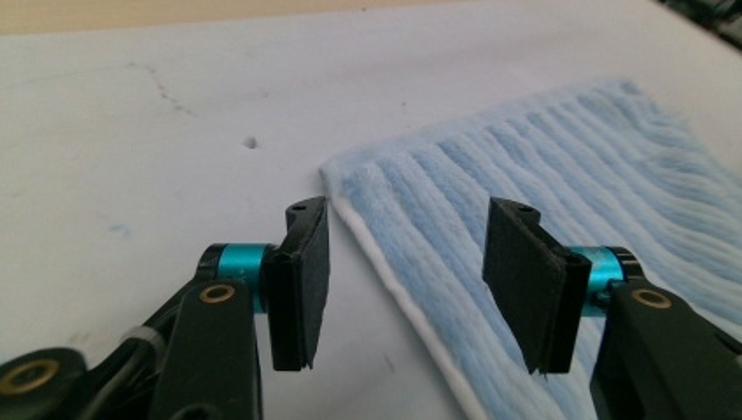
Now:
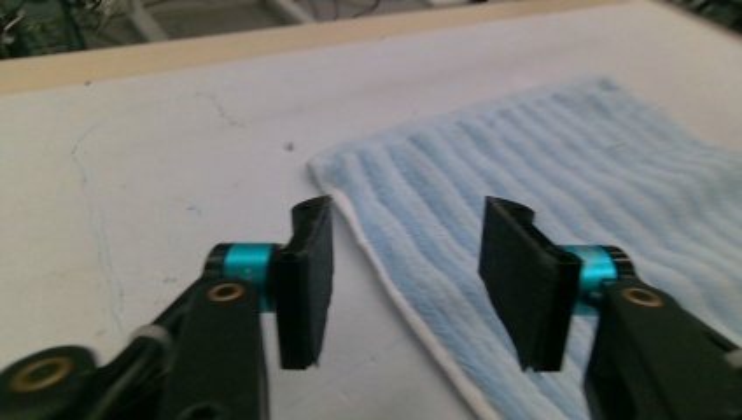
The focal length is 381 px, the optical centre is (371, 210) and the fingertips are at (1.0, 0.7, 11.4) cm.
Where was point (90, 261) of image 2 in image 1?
out of view
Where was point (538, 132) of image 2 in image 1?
[570, 140]
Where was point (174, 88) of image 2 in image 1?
[98, 54]
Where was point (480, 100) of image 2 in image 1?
[497, 100]
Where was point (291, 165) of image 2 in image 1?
[256, 167]
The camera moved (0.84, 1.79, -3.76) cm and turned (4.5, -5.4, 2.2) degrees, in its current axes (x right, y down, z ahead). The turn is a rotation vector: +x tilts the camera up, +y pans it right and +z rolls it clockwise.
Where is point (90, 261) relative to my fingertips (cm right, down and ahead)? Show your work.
Same point in image 1: out of view, so can't triangulate
Estimated depth ≈ 14.4 cm
Right of the camera = (x - centre x) * depth / focal length = (90 - 371) * 14.4 / 381 = -10.6 cm
Down from the camera = (y - centre y) * depth / focal length = (261 - 210) * 14.4 / 381 = 1.9 cm
Offset = (right, down, depth) - fingertips = (-10.6, 1.9, 14.4) - (1.0, 0.7, 11.4) = (-11.6, 1.2, 3.0) cm
Between the fingers? no
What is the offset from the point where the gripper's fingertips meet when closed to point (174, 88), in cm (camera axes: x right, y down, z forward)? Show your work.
Same point in image 1: (98, 54)
Lens distortion: small
Corrected for the turn = (98, 54) rotated by (-4.5, 5.4, -2.2) degrees = (151, 105)
Parallax in x = 151 - 174 = -23 px
Pixels from centre = 151 - 371 = -220 px
Depth = (focal length * move right - pixels from centre * move ahead) / parallax = (381 * 0.84 - (-220) * (-3.76)) / (-23) = (320.04 - 827.2) / (-23) = -507.16 / (-23) = 22.1 cm
Right of the camera = (x - centre x) * depth / focal length = (174 - 371) * 22.1 / 381 = -11.4 cm
Down from the camera = (y - centre y) * depth / focal length = (88 - 210) * 22.1 / 381 = -7.1 cm
Offset = (right, down, depth) - fingertips = (-11.4, -7.1, 22.1) - (1.0, 0.7, 11.4) = (-12.4, -7.8, 10.7) cm
Between the fingers? no
